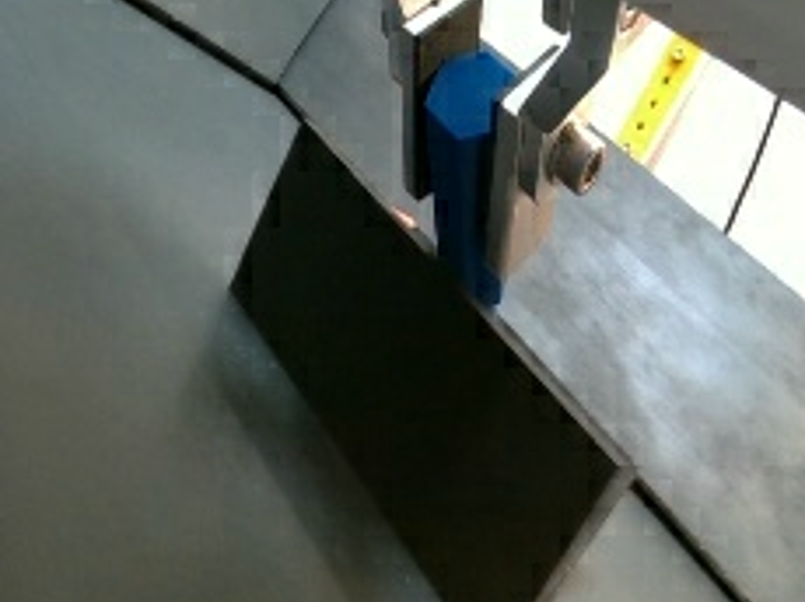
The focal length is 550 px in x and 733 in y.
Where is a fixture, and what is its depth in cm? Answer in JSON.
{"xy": [407, 428], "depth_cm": 14.5}
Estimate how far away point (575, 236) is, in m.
0.428
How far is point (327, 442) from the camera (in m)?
0.155
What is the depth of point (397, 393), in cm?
14.8
